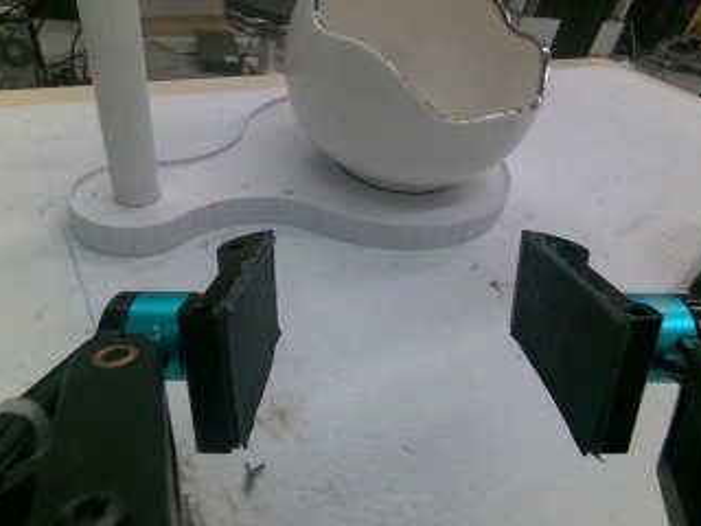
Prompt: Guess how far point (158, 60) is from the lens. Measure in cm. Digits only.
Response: 187.7

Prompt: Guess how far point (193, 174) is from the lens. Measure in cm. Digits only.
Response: 24.4

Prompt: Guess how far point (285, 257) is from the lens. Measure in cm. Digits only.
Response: 22.6

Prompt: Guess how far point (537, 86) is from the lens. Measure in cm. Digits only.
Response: 24.2

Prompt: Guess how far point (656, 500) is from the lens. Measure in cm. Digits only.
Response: 16.0

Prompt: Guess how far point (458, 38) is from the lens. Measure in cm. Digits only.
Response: 28.1

